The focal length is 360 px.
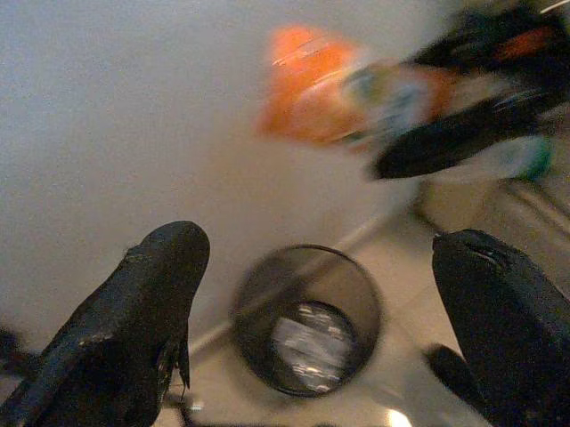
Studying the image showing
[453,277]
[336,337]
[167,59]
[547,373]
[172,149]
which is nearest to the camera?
[547,373]

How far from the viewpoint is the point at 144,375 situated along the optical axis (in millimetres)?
68

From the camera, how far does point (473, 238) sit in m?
0.089

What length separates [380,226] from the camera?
89.9cm

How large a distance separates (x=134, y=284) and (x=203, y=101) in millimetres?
319

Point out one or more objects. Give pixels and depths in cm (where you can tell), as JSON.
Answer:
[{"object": "bin", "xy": [308, 321], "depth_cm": 77.9}, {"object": "orange packet", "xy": [329, 84]}]

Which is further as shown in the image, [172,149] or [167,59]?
[172,149]

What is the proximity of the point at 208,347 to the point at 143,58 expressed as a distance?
645 millimetres

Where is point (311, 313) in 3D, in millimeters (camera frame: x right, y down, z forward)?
(48, 211, 787)

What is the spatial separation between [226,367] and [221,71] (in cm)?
63.8

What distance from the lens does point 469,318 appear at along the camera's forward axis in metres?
0.084

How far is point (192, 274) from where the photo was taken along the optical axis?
0.307ft

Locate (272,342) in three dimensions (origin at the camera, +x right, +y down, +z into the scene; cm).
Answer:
(-3.5, 26.5, 76.6)

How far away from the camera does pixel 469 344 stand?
0.274ft

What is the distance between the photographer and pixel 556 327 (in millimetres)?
61

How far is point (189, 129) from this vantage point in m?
0.372

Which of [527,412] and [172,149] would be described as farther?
[172,149]

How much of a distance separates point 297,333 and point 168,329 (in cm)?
73.1
